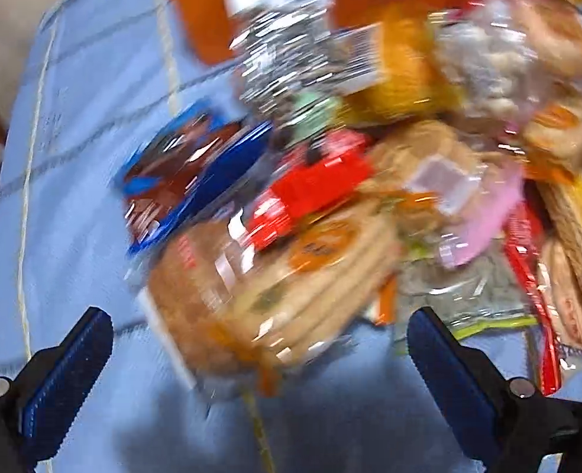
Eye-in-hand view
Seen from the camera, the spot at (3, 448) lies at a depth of 4.4 centimeters.
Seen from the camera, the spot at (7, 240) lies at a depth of 25.1 centimeters.
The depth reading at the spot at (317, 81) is 19.6 centimeters.
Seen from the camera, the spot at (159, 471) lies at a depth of 17.9 centimeters.
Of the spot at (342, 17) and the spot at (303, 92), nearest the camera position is the spot at (303, 92).
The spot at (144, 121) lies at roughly 26.8 centimeters from the camera.
